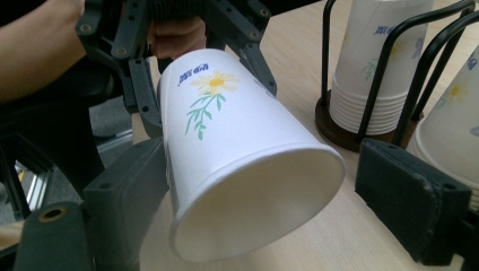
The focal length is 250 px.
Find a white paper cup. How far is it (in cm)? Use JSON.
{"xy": [220, 127], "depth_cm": 7.5}
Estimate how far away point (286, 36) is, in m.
0.45
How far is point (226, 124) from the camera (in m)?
0.07
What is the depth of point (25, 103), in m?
0.32
